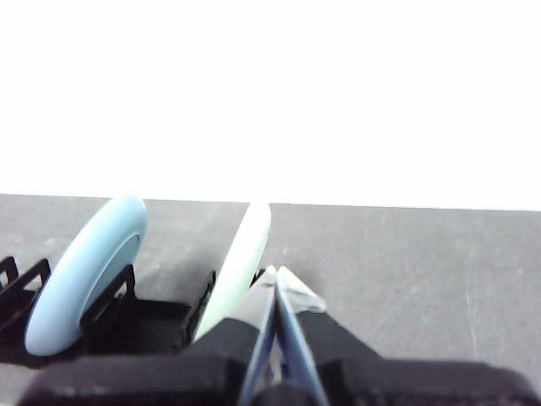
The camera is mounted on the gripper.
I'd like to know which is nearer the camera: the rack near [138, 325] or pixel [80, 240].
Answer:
Pixel [80, 240].
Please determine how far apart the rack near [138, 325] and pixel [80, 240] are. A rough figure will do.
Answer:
Roughly 19 cm.
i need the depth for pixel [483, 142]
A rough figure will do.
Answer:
Roughly 75 cm.
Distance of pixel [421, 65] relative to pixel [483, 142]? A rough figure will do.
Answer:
Roughly 19 cm.
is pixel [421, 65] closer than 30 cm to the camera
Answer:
No.
